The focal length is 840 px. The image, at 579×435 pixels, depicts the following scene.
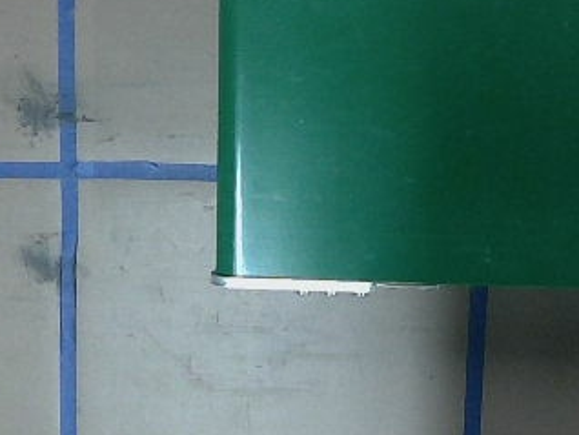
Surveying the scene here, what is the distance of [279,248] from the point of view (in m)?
0.42

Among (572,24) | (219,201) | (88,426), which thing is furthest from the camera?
(88,426)

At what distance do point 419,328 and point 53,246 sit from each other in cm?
22.1

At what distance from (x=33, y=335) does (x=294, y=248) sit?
0.19 m

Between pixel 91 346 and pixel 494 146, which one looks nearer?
pixel 494 146

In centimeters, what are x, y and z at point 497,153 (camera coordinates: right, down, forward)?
(10.0, -3.1, 40.0)

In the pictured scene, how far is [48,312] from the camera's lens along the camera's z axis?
0.51 meters

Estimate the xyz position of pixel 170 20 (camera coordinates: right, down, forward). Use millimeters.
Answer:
(-68, -112, 480)

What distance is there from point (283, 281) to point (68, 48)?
0.19 metres

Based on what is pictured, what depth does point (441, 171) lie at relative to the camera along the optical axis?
404 millimetres

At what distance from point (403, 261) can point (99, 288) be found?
19.4 cm

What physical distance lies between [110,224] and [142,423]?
121mm

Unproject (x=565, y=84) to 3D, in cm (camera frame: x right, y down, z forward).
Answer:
(13.1, -6.3, 39.3)

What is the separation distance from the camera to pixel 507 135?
0.40m

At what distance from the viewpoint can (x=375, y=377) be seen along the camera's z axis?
496mm

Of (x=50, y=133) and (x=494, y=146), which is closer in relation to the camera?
(x=494, y=146)

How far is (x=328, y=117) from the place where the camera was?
407 millimetres

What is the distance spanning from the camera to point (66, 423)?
52.0cm

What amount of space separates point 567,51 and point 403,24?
7.9cm

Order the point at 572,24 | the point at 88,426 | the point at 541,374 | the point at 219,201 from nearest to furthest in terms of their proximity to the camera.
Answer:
the point at 572,24
the point at 219,201
the point at 541,374
the point at 88,426

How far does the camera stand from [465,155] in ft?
1.32

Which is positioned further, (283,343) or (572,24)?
(283,343)

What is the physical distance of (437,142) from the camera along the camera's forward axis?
1.322 ft
